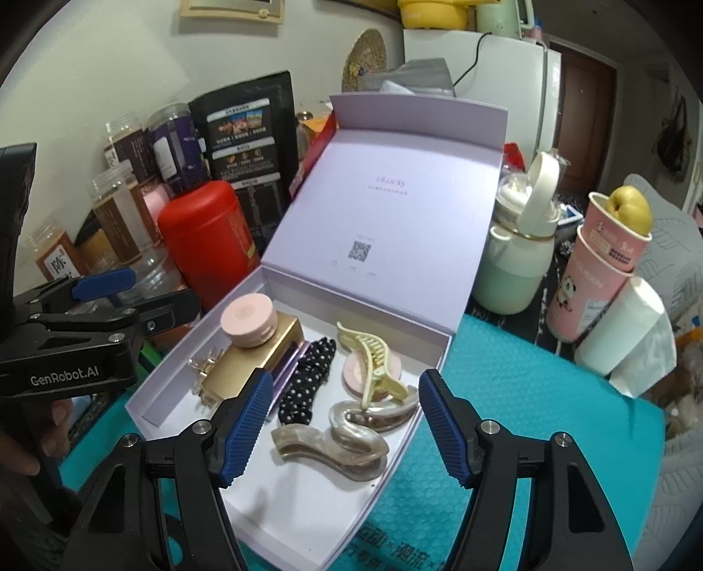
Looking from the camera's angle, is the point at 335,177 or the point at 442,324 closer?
the point at 442,324

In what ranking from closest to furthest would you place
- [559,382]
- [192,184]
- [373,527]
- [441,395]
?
[441,395], [373,527], [559,382], [192,184]

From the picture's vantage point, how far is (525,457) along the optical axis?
0.201 ft

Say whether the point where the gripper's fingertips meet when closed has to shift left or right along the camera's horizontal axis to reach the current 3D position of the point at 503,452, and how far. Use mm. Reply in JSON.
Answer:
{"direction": "right", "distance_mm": 45}

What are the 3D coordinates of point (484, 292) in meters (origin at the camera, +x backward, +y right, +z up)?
(-0.288, 0.162, 0.009)

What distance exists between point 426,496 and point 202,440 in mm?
193

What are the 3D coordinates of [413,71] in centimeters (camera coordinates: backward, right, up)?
(-34.5, 12.1, 40.8)

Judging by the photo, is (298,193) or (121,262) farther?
(298,193)

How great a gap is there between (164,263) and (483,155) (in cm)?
37.4

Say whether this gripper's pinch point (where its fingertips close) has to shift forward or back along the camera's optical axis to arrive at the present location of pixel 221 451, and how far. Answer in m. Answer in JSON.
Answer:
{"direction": "back", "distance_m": 0.064}

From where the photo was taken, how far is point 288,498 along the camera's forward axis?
179 millimetres

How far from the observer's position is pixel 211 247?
0.263 m

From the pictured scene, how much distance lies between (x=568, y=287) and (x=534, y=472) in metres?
0.267

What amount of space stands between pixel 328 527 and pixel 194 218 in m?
0.312

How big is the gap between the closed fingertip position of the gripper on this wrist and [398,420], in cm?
10.7

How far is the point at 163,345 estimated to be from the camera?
277 mm

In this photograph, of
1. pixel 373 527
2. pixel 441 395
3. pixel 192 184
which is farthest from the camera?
pixel 192 184

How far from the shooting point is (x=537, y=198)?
0.184m

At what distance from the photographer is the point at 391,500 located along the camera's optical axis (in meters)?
0.174

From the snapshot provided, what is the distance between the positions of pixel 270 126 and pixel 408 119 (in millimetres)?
169

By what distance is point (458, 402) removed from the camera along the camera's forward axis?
0.088 m

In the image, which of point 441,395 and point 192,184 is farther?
point 192,184

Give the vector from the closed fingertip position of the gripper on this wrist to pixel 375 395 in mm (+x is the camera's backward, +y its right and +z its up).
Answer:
(-97, 25, -48)

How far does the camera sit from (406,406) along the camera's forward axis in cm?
20.1

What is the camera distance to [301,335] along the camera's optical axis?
10.15 inches

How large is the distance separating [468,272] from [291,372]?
0.188 meters

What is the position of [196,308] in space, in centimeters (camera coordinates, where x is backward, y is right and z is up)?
(-13.6, -8.4, -0.5)
